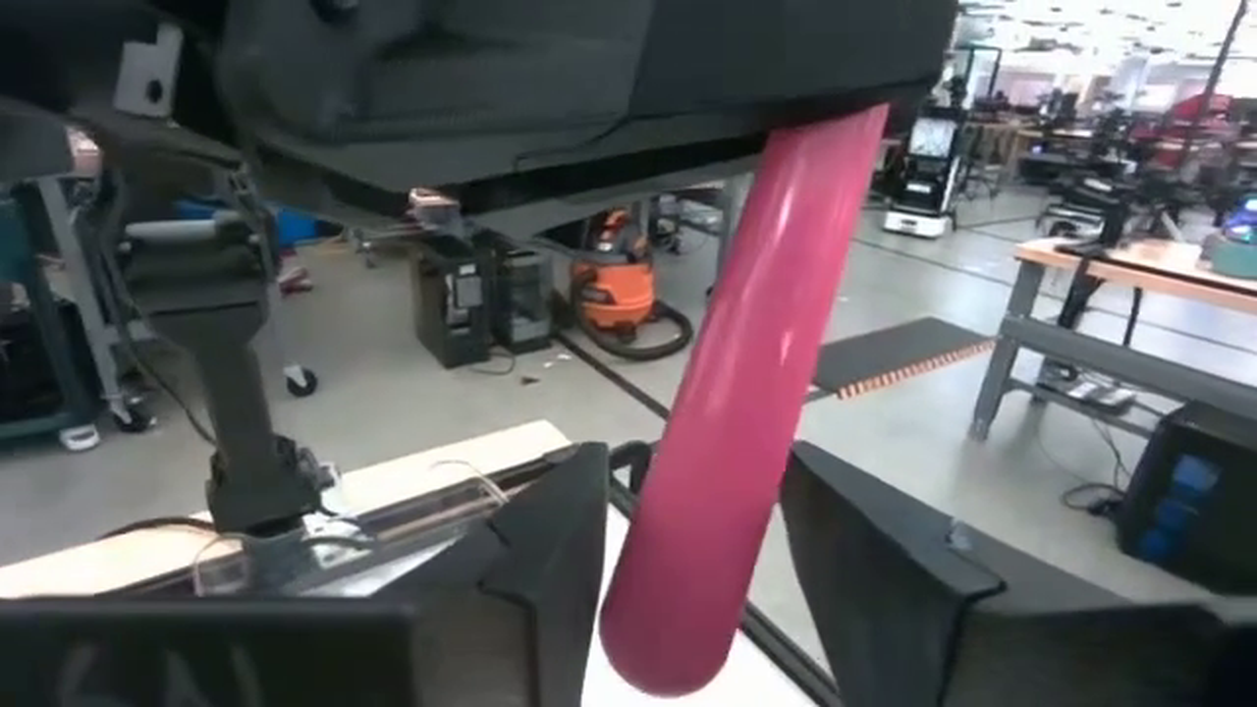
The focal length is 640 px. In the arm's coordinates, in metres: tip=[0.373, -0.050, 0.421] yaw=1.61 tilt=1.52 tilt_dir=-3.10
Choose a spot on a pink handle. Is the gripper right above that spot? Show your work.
Pink handle: at (674, 605)
Where the gripper would land: (692, 464)
Error right in the image: about -0.004 m
Error up in the image: about -0.027 m
Image right, in the arm's axes = (cos(yaw), sin(yaw)) = (cos(1.61), sin(1.61)) = (-0.039, 0.999)
Image up, in the arm's axes = (-sin(yaw), cos(yaw)) = (-0.999, -0.039)
Move = error right * image right + error up * image up = -0.004 * (-0.039, 0.999) + (-0.027) * (-0.999, -0.039) = (0.027, -0.003) m
New position = tip + move = (0.373, -0.050) + (0.027, -0.003) = (0.400, -0.053) m
Distance to move = sqrt(0.027^2 + (-0.003)^2) = 0.027 m
Lined up (within 0.02 m)? 0.027 >= 0.02, so no
